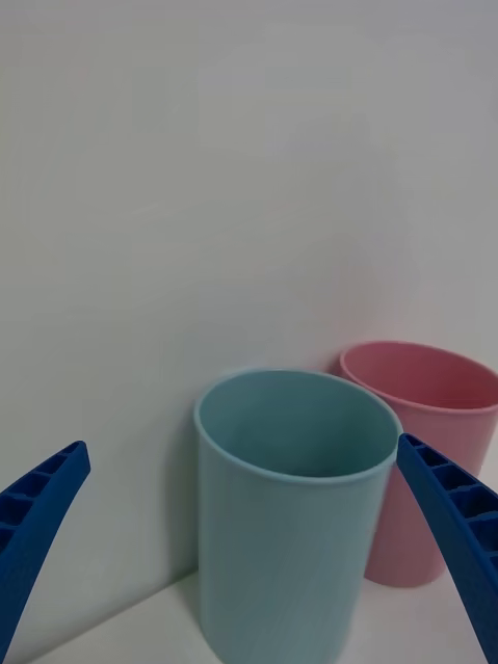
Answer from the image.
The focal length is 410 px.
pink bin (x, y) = (435, 417)
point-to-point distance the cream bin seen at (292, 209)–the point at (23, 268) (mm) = cream bin not visible
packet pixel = packet not visible
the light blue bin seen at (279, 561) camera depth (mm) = 291
